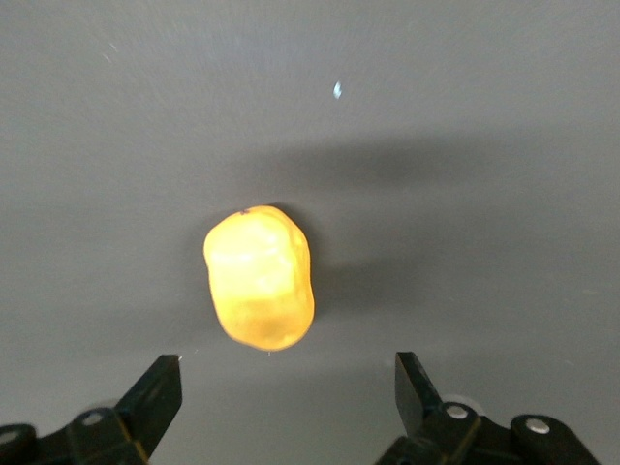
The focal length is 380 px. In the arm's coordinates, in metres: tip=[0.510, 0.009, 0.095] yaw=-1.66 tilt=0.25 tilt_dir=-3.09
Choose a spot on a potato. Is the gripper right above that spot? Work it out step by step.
Potato: pixel (260, 277)
Going straight down, the gripper lands at: (291, 308)
Error right in the picture ≈ -0.017 m
Error up in the picture ≈ 0.021 m
Picture right, in the arm's axes = (cos(yaw), sin(yaw)) = (cos(-1.66), sin(-1.66)) = (-0.089, -0.996)
Picture up, in the arm's axes = (-sin(yaw), cos(yaw)) = (0.996, -0.089)
Move = error right * picture right + error up * picture up = -0.017 * (-0.089, -0.996) + 0.021 * (0.996, -0.089) = (0.022, 0.015) m
Goal = tip + move = (0.510, 0.009) + (0.022, 0.015) = (0.532, 0.024) m
Length of the move = sqrt(0.022^2 + 0.015^2) = 0.027 m
Lined up (within 0.02 m)? 0.027 >= 0.02, so no
